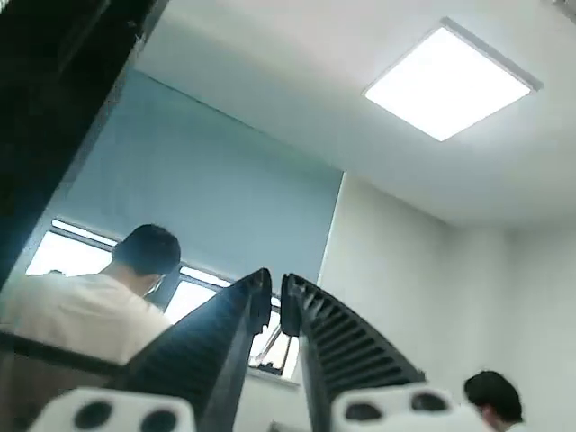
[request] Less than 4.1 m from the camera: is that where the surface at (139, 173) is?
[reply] yep
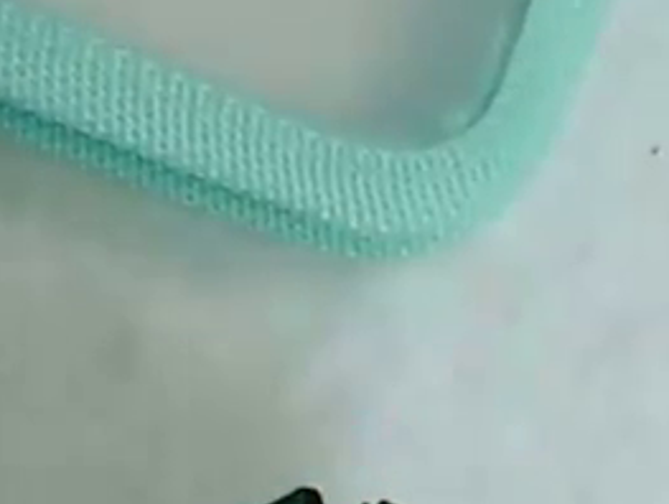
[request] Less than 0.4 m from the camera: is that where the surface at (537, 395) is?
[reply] yep
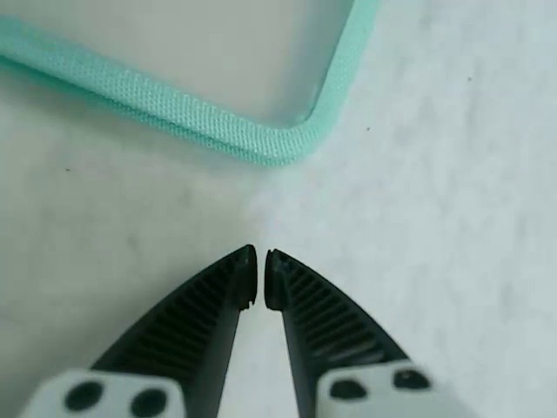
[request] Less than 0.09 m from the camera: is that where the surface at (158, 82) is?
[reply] nope
